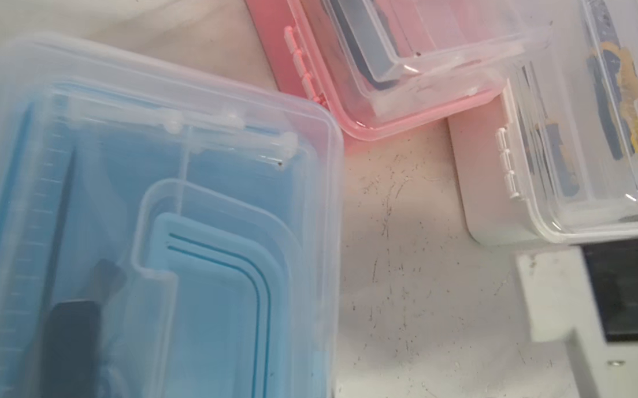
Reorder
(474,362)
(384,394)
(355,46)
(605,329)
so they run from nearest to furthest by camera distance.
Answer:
(605,329)
(355,46)
(384,394)
(474,362)

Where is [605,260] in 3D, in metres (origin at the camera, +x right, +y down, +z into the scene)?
(0.102, 0.021, 0.148)

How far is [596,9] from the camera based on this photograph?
1.151 ft

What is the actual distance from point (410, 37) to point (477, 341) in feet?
0.788

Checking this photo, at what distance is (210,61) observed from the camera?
0.301 metres

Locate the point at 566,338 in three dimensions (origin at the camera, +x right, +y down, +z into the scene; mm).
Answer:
(87, 46, 145)

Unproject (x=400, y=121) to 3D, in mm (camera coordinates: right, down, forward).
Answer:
(54, -49, 270)

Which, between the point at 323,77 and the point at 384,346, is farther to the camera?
the point at 384,346

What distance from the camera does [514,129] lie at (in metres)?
0.315

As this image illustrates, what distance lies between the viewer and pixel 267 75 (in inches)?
12.49

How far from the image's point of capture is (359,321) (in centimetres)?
29.9

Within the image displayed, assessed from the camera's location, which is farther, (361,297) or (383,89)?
(361,297)

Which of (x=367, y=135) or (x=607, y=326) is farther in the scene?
(x=367, y=135)

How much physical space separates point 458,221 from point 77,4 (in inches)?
13.78

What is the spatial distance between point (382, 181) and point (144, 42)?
21.6 cm

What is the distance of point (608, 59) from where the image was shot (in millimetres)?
341

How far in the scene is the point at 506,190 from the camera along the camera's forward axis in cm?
32.0

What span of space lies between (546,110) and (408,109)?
13.4 cm

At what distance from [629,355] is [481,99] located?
217 millimetres

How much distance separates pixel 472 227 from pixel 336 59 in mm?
196

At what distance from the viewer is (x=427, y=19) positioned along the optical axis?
24.7cm

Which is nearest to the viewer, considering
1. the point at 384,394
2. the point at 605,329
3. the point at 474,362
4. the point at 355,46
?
the point at 605,329

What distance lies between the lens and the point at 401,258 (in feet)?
1.081
